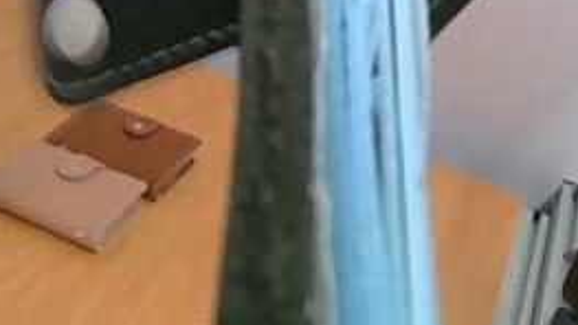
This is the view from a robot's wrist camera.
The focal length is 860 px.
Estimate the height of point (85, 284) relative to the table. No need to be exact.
0.00 metres
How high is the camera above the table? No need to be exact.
0.44 metres
